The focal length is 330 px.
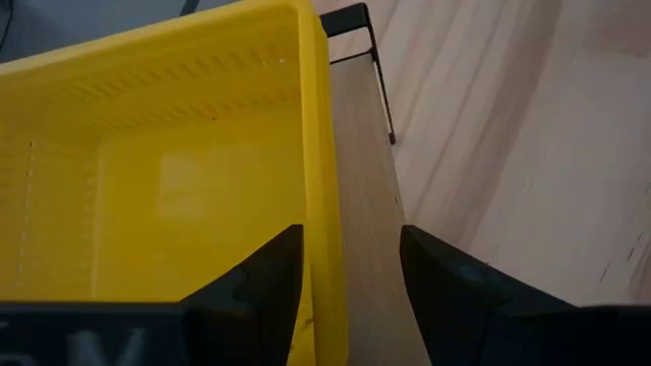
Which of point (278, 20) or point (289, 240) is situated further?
point (278, 20)

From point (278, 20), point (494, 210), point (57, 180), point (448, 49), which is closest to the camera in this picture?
point (278, 20)

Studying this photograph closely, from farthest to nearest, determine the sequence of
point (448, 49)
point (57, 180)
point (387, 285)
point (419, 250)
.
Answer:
point (448, 49) → point (57, 180) → point (387, 285) → point (419, 250)

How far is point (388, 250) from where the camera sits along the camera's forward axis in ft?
0.464

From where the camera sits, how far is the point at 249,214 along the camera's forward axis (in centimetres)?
16.2

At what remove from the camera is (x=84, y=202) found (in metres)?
0.189

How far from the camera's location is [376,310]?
13.9cm

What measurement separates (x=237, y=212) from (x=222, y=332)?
0.128m

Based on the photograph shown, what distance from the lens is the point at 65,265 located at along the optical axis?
0.178 metres

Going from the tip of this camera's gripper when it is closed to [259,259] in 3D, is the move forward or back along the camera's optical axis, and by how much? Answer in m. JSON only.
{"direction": "back", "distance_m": 0.032}

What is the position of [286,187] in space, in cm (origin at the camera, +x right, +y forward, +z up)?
(-2.0, 15.9, -0.1)

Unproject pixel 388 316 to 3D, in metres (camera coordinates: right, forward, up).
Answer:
(0.025, 0.137, -0.054)

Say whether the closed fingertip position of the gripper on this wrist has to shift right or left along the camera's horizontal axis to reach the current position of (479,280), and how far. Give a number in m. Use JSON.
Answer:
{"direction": "right", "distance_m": 0.022}

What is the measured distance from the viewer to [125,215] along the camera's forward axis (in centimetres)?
18.4

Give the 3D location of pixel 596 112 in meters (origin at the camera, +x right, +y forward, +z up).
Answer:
(0.212, 0.257, 0.058)

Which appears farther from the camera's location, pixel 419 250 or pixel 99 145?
pixel 99 145

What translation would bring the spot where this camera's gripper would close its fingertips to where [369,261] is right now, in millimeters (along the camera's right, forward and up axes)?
(8, 33, -14)

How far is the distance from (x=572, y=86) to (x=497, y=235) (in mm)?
135

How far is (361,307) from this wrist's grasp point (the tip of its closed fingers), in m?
0.045

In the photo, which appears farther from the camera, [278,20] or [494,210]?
[494,210]

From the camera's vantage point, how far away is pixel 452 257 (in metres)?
0.081

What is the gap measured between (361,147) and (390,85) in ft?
0.569

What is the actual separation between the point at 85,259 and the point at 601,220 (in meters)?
0.349

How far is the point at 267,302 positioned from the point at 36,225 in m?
0.180

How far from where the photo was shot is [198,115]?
17.3 centimetres

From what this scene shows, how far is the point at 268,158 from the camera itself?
0.539 feet

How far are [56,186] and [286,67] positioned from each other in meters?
0.148
